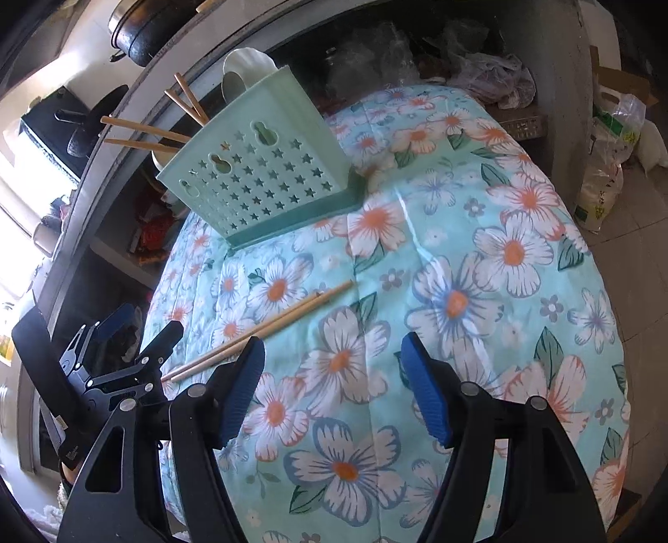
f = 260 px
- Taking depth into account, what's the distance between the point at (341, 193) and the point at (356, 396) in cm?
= 17.1
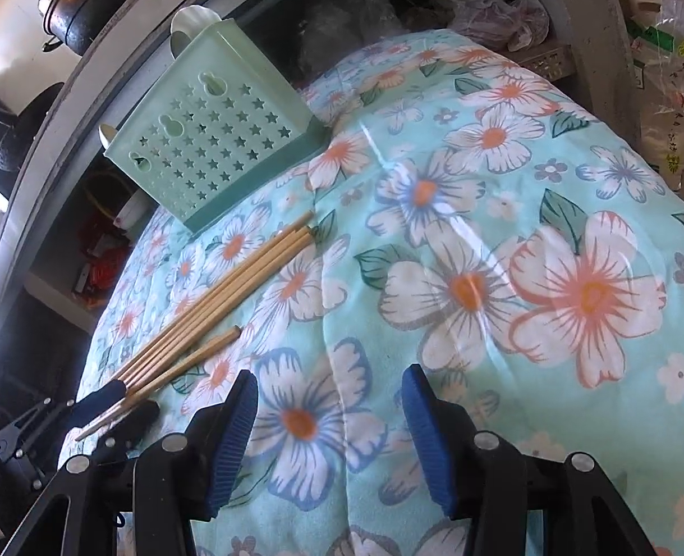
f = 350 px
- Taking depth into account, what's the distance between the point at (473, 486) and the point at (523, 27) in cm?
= 68.5
